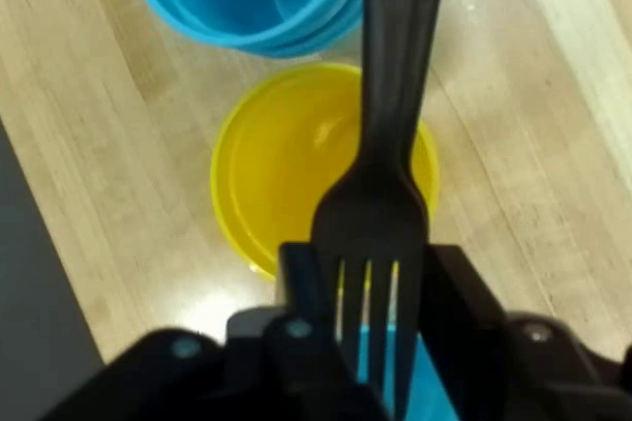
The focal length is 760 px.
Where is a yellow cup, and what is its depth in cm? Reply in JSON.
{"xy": [274, 161], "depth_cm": 30.6}
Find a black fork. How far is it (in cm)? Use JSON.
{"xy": [373, 215], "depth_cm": 16.9}
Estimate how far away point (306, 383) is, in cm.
10.4
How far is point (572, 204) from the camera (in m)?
0.366
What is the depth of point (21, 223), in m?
1.695
